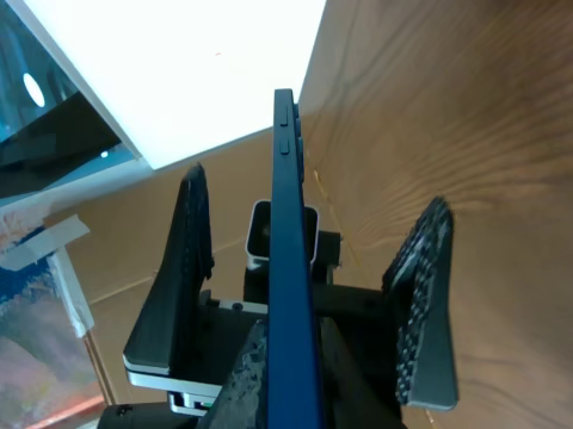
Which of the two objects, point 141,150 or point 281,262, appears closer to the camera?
point 281,262

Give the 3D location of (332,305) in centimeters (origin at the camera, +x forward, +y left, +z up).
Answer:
(19.2, -2.3, -4.5)

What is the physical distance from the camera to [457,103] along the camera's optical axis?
379 mm

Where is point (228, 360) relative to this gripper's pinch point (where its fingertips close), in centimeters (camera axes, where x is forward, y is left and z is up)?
(6.6, 2.3, -2.6)

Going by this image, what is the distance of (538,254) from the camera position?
355 mm

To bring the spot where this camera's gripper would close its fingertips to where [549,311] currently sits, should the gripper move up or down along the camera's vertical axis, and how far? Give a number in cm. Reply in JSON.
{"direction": "down", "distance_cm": 5.9}

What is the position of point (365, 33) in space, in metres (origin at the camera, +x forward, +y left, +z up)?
(0.482, -0.099, 0.226)

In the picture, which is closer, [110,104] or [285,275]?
[285,275]

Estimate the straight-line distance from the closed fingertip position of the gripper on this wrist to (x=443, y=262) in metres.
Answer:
0.07

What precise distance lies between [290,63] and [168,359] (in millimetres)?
622

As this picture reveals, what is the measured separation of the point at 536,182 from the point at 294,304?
32.8 centimetres

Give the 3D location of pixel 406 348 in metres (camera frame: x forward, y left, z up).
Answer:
(0.156, -0.048, -0.054)

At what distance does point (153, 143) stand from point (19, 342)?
473 mm

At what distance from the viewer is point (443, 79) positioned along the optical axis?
38.3cm

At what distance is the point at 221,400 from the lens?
62mm

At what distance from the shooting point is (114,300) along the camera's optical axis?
2.590ft

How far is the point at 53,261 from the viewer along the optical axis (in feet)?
2.59

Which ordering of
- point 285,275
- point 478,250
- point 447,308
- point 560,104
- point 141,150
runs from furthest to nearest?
point 141,150, point 478,250, point 560,104, point 447,308, point 285,275

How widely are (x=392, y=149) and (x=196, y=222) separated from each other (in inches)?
17.18

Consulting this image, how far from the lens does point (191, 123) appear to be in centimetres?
75.0

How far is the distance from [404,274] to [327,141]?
2.017ft

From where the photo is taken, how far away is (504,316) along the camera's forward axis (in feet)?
1.45

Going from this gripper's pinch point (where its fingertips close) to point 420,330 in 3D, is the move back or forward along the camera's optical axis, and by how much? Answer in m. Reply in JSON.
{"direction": "forward", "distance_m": 0.047}

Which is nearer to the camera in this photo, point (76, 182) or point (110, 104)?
point (110, 104)

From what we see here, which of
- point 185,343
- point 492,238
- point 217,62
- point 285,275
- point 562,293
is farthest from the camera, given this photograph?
point 217,62

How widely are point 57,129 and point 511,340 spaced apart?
2.477 feet

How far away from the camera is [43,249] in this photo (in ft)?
2.60
